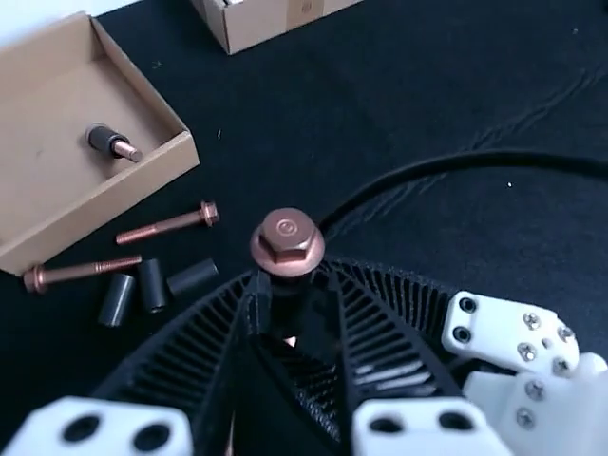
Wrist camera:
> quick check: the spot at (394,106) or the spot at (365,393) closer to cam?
The nearer to the camera, of the spot at (394,106) and the spot at (365,393), is the spot at (365,393).
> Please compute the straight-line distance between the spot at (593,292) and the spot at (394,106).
A string stretched from the spot at (593,292) to the spot at (394,106) would measure 0.183 meters.
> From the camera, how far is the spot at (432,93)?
The spot at (432,93) sits 0.332 meters from the camera.
